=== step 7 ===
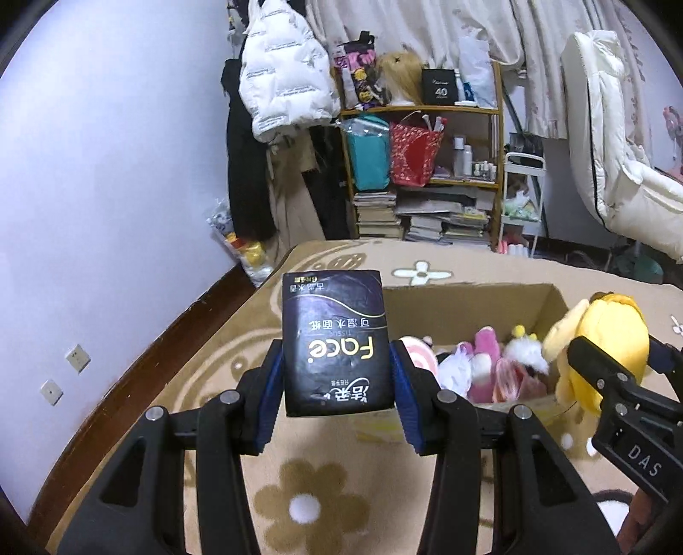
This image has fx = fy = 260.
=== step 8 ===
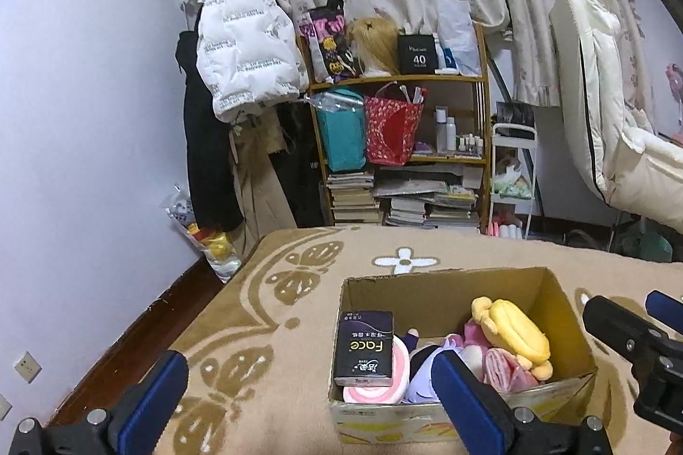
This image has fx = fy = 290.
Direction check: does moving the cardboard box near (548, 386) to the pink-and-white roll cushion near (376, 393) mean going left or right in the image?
left
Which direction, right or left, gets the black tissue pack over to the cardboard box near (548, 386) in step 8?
right
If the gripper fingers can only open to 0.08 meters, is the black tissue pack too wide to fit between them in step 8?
no
